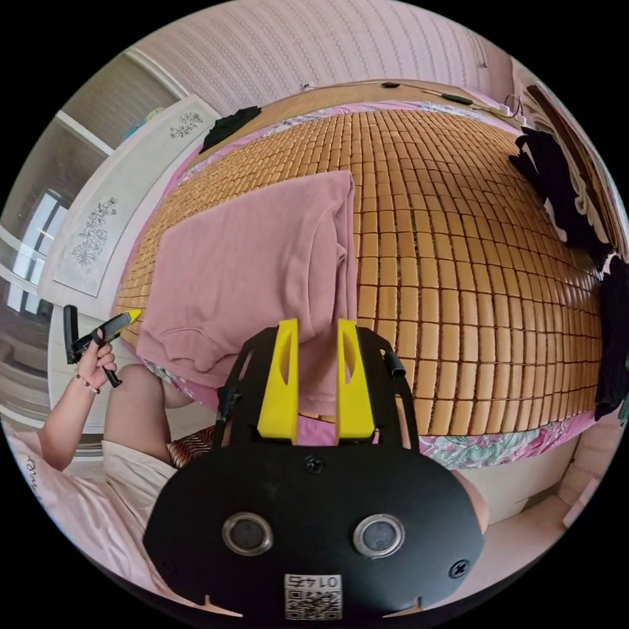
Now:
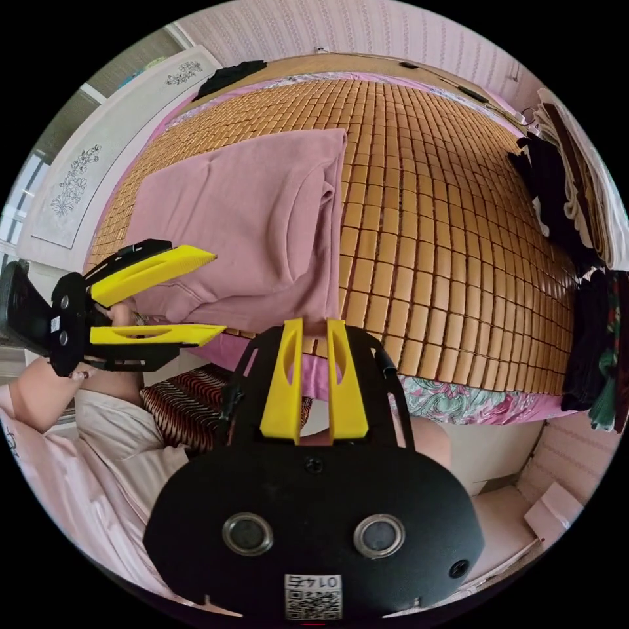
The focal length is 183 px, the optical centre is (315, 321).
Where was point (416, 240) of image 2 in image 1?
[438, 289]
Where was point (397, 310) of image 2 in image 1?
[425, 371]
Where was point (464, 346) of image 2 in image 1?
[496, 395]
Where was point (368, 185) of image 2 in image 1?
[380, 234]
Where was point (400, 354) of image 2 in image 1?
[430, 415]
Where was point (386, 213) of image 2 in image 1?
[403, 263]
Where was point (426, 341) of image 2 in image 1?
[457, 397]
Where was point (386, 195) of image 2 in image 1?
[400, 242]
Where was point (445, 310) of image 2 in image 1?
[476, 361]
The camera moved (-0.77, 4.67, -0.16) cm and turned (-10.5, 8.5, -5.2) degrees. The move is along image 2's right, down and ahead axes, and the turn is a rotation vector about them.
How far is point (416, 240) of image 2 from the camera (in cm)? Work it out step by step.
Same point in image 1: (438, 289)
Lens distortion: too large to triangulate
Depth ≈ 22.6 cm
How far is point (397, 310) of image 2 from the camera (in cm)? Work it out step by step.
Same point in image 1: (425, 371)
Lens distortion: too large to triangulate
Depth ≈ 22.4 cm
